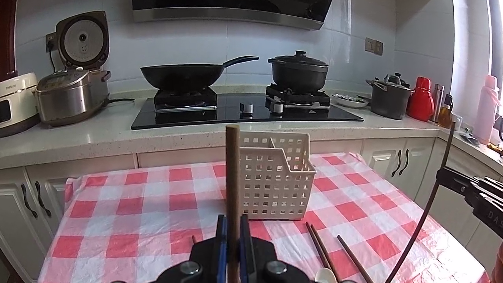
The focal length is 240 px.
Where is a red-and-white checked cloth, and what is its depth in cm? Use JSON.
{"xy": [127, 226], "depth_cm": 39.5}
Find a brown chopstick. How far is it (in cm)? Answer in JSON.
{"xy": [357, 263], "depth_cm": 31.8}
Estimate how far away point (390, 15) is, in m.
1.107
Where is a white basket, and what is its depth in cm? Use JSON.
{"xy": [277, 171], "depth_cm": 37.4}
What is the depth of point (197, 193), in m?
0.504
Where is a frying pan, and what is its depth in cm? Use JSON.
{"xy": [174, 78], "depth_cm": 70.7}
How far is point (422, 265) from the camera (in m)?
0.291
